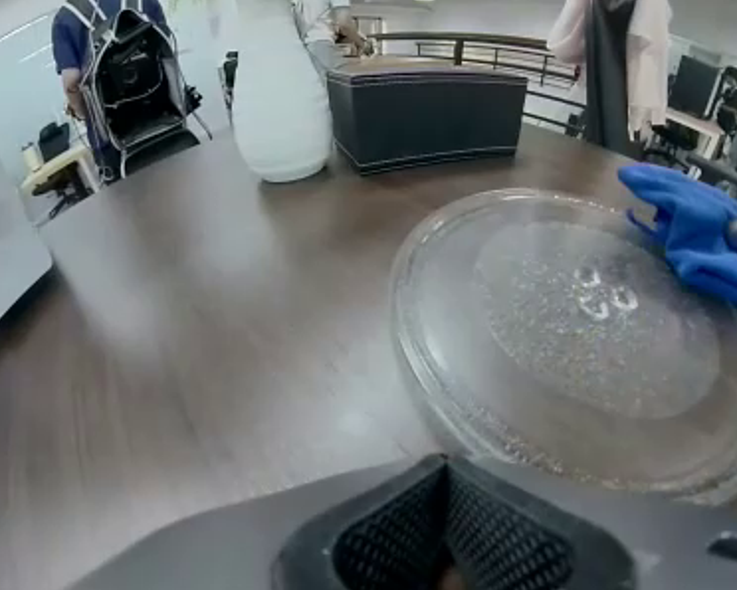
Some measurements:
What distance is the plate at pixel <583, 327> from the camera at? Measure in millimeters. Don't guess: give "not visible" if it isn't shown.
~134 millimeters.
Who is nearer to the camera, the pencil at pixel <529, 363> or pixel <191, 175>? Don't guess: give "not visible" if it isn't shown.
not visible
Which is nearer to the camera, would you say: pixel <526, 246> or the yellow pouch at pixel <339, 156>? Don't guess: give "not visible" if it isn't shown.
not visible
